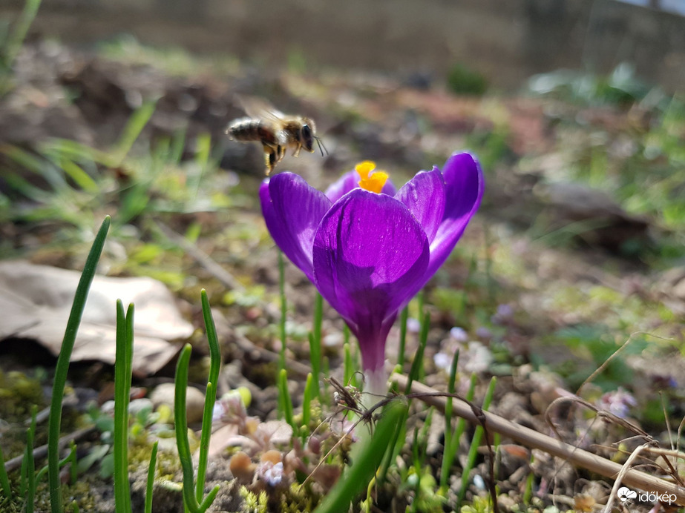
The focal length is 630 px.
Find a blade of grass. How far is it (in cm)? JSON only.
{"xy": [208, 394], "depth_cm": 11.2}
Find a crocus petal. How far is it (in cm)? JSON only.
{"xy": [368, 257], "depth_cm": 11.6}
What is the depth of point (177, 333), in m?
0.174
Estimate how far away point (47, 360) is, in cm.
16.7
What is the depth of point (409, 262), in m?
0.117
